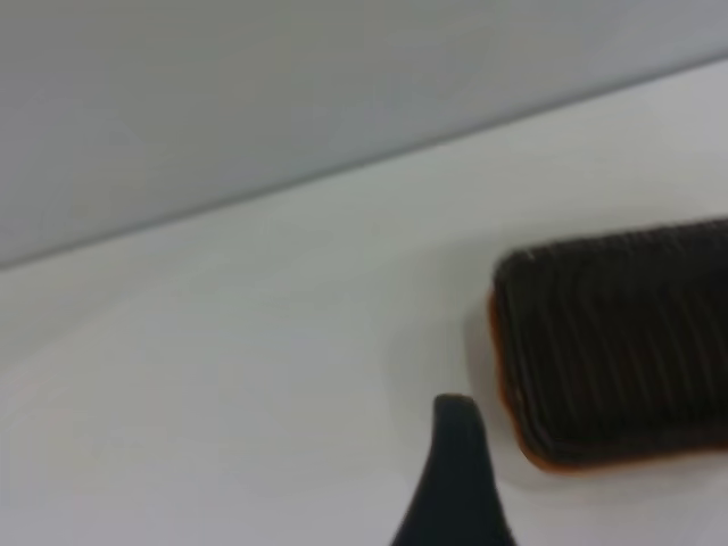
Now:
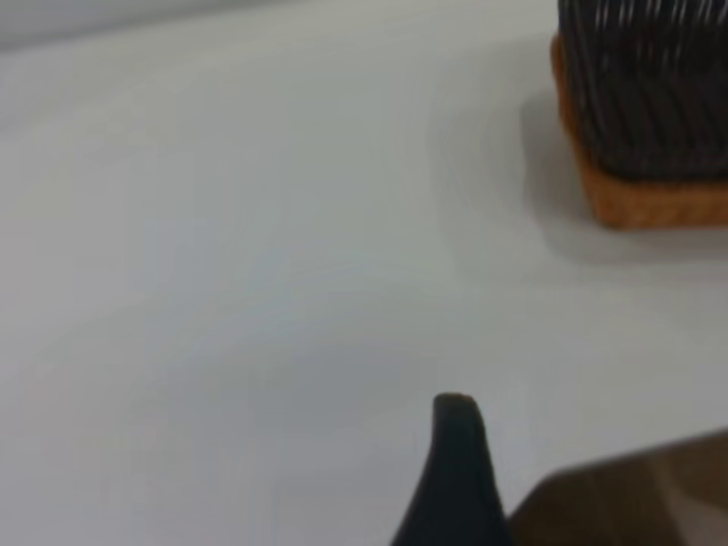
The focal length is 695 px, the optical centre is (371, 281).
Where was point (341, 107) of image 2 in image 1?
[300, 331]
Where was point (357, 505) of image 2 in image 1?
out of view
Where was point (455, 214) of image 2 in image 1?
[414, 445]
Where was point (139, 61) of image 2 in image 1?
[99, 291]
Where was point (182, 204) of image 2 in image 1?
[161, 456]
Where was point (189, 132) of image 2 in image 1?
[158, 372]
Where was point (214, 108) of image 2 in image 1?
[179, 341]
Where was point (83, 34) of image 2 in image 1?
[38, 262]
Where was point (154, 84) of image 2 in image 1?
[117, 318]
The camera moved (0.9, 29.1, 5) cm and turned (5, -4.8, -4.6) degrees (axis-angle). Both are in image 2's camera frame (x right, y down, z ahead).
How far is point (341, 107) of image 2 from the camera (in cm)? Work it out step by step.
Match in image 1: (300, 331)
Lens distortion: small
Without the rotation = (300, 331) rotated by (-5, 4.8, 4.6) degrees = (352, 388)
Parallax in y = 388 - 107 = 281 px
Pixels from centre = 388 - 281 = 107 px
Depth = (focal length · move down - pixels from centre · move ahead) / parallax = (695 · 29.1 - 107 · 5) / 281 = (20224.5 - 535) / 281 = 19689.5 / 281 = 70.1 cm
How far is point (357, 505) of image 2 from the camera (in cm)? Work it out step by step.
Match in image 1: out of view, so can't triangulate
Depth ≈ 49.8 cm
